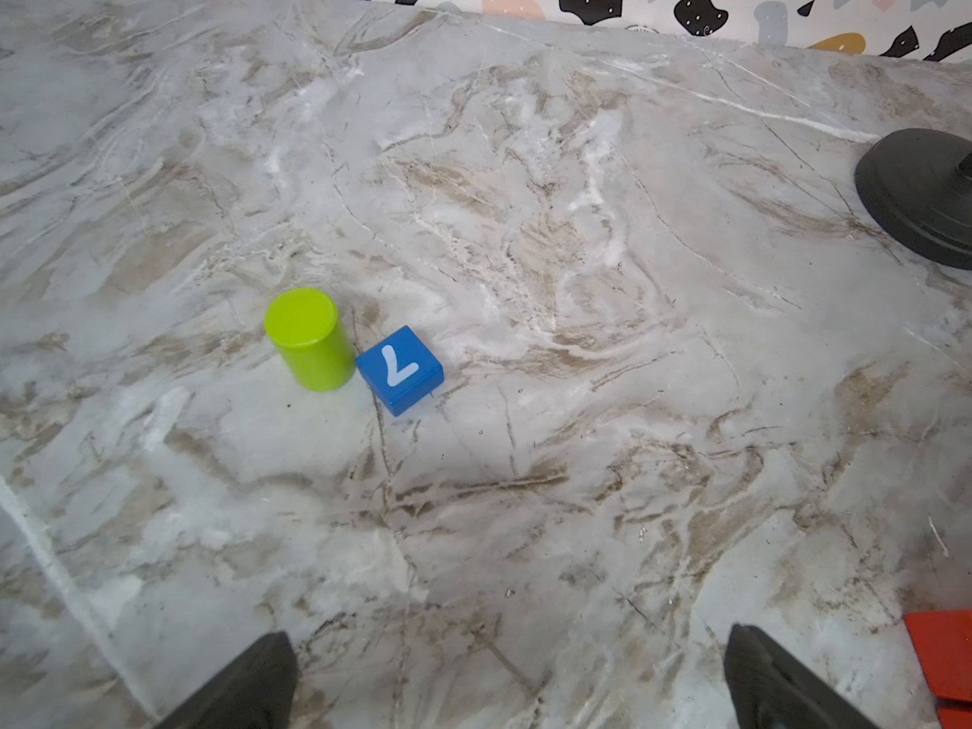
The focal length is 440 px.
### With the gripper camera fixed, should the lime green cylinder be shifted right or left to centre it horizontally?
right

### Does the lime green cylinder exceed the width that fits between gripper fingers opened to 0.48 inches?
yes

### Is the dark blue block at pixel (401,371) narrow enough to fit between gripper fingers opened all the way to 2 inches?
yes

